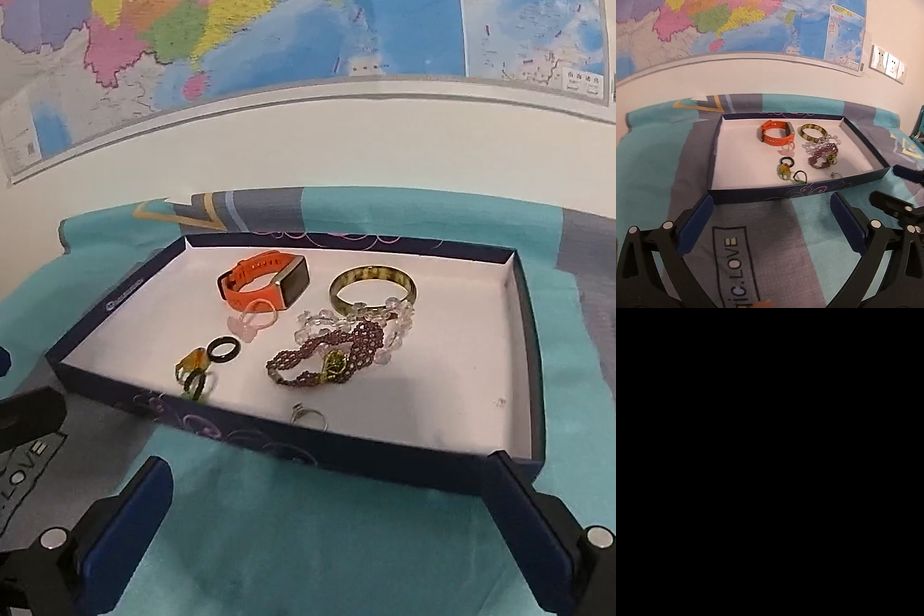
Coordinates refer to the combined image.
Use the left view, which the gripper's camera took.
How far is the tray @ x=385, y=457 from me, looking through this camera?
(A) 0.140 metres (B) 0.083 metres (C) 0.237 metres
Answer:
(A)
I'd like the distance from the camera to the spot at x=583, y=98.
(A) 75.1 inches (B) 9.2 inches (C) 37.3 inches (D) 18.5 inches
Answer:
(B)
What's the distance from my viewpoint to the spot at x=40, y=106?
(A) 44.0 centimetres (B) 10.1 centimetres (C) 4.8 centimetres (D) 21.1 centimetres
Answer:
(A)
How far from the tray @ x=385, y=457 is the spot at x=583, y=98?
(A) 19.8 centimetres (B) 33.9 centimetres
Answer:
(B)
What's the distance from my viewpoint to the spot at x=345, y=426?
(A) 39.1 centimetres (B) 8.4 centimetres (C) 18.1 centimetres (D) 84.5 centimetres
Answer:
(C)
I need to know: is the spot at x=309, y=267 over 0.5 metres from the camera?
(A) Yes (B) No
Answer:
(B)
